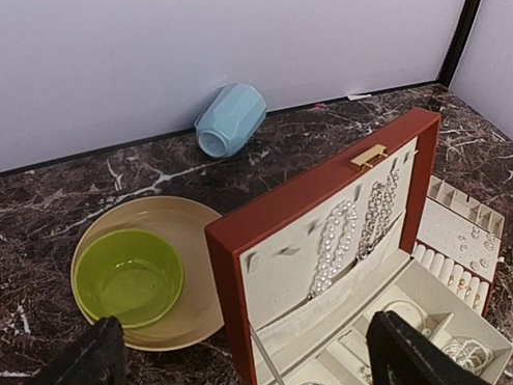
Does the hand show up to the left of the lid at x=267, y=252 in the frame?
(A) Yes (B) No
(A)
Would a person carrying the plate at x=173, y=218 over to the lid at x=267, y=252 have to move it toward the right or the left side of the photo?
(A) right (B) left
(A)
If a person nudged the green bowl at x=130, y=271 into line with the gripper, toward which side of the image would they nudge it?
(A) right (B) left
(A)
